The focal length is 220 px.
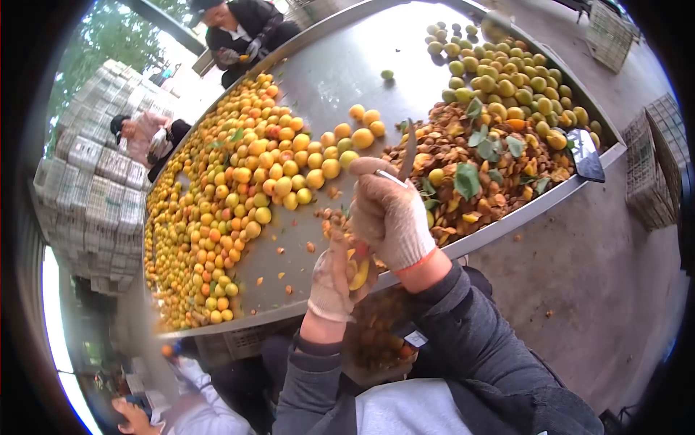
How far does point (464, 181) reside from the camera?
0.333 metres

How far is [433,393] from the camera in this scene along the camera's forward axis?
0.772 ft

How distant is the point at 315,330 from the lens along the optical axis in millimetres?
265

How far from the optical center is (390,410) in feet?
0.694

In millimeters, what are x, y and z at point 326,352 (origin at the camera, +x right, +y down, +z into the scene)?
(-44, 191, 276)

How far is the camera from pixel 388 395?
0.257 m

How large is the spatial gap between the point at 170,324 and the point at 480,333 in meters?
1.222

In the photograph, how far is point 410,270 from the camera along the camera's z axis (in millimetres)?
244

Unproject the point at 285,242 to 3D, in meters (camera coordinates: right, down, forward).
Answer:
(-0.182, 0.058, 0.539)

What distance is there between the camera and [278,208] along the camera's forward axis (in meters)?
0.554

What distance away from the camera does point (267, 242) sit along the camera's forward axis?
562mm

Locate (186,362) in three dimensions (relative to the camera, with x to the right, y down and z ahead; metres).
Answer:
(-0.630, 0.528, 0.506)

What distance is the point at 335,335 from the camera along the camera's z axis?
0.276 m

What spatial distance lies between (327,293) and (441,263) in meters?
0.140
